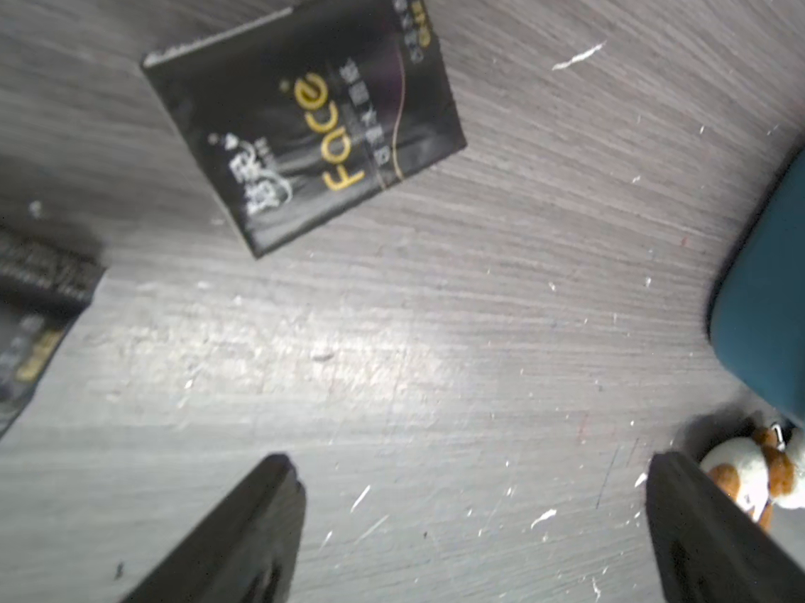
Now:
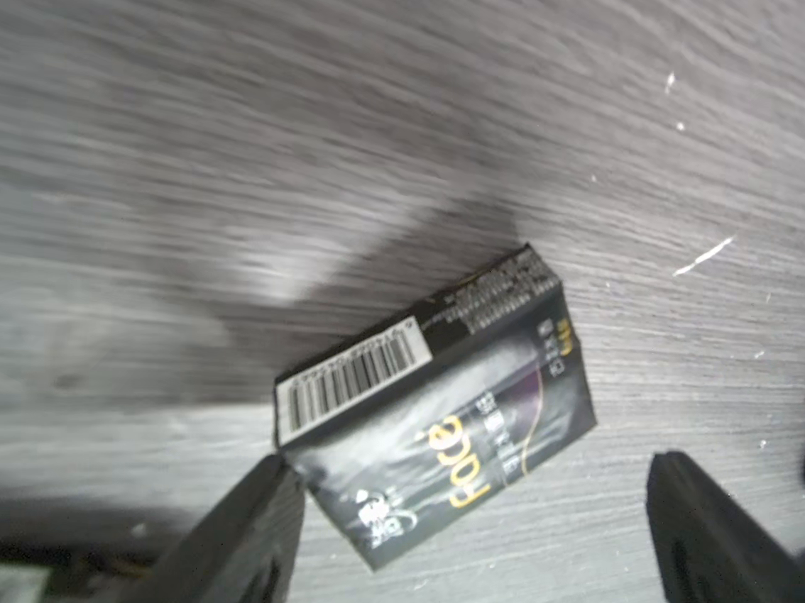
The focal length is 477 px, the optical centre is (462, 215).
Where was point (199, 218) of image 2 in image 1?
out of view
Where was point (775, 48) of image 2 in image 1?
out of view
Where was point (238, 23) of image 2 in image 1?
out of view
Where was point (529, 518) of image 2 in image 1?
[433, 306]
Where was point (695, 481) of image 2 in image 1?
on the gripper
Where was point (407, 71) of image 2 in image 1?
out of view
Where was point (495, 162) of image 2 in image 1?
out of view
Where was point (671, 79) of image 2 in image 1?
out of view
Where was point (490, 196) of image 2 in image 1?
out of view
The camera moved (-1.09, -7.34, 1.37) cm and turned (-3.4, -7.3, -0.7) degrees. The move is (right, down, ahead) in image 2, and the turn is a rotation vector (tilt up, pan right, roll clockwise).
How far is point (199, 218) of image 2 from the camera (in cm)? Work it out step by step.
Match in image 1: out of view, so can't triangulate
Depth ~ 8.6 cm
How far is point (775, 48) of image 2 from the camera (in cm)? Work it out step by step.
Match in image 1: out of view, so can't triangulate
Depth ~ 12.6 cm
